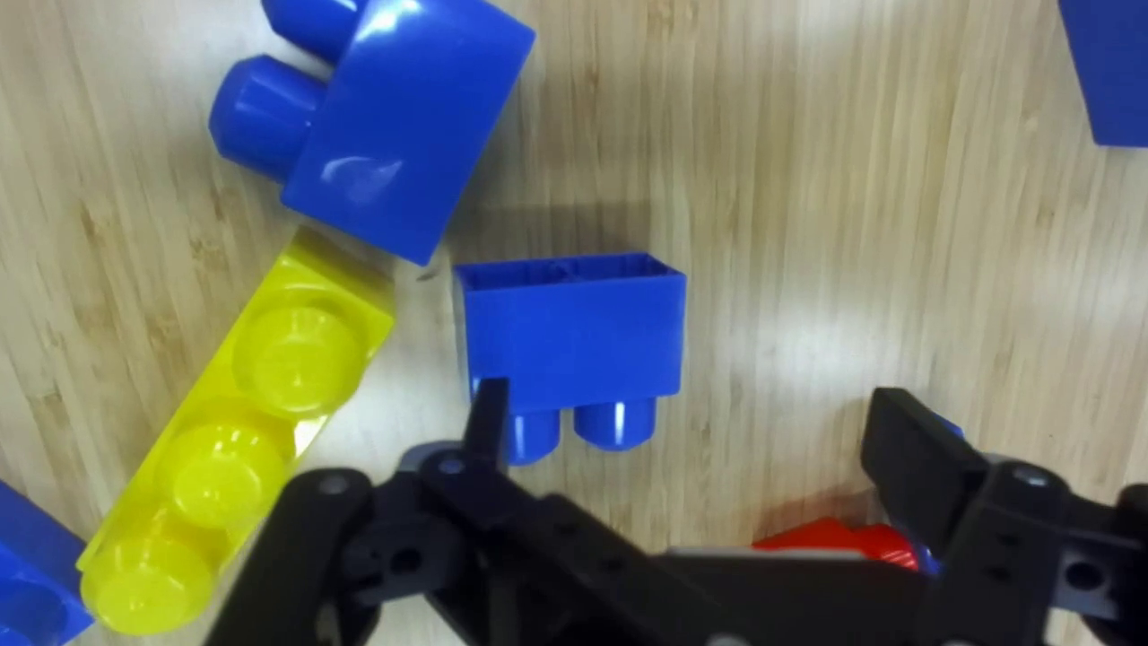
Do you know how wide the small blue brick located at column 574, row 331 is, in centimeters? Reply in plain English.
The small blue brick located at column 574, row 331 is approximately 6.1 centimeters in width.

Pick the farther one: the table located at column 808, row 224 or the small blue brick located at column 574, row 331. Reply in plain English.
Comparing the small blue brick located at column 574, row 331 and the table located at column 808, row 224, the more distant object is the table.

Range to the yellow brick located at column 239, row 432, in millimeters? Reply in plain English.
From the viewpoint of this photo, the yellow brick located at column 239, row 432 is 146 millimeters away.

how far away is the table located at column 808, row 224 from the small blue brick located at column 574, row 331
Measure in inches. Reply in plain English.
The vector from the small blue brick located at column 574, row 331 to the table located at column 808, row 224 has a length of 4.0 inches.

